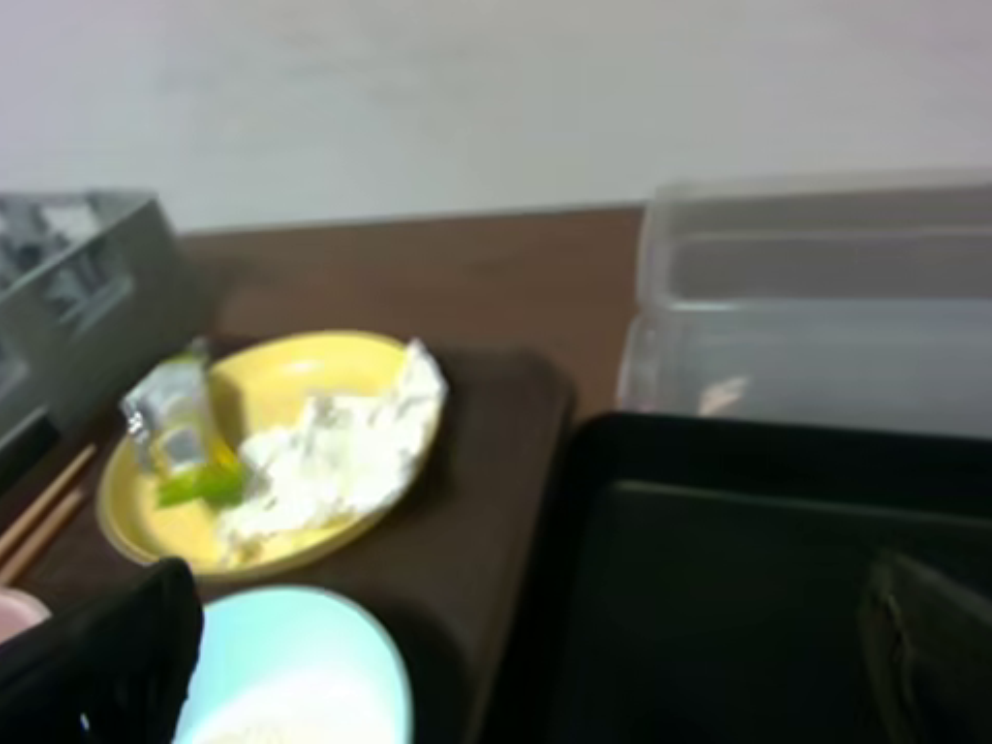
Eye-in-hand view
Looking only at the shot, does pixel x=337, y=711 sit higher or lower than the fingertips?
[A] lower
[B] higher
A
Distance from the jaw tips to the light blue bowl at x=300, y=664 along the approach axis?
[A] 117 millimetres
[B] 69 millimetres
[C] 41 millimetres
A
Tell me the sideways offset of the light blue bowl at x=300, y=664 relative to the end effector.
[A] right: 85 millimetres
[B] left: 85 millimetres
B
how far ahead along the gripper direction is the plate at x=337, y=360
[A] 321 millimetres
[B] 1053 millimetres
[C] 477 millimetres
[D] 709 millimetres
A
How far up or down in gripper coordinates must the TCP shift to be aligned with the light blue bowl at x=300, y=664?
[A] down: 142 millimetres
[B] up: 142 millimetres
A
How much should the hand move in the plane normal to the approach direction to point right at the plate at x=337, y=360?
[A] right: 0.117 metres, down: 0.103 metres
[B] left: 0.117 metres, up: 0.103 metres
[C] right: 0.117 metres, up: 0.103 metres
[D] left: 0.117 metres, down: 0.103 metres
D
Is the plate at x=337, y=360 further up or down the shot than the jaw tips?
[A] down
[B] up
B
